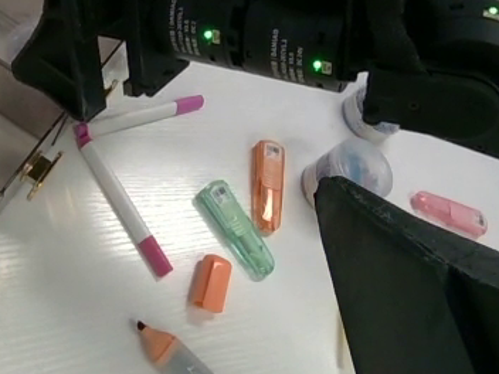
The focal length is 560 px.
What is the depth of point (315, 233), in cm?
48.5
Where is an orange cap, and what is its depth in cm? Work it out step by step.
Pixel: (214, 271)
Opposite edges: (205, 309), (216, 255)
Size in pixels = √((216 - 205)² + (309 - 255)²) = 55 px
Actual size ≈ 4.1 cm
Distance = focal length × actual size / size in pixels = 560 × 4.1 / 55 = 41.7 cm
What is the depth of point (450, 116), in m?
0.225
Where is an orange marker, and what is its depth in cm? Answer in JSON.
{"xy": [179, 366], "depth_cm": 37.6}
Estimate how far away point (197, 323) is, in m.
0.405
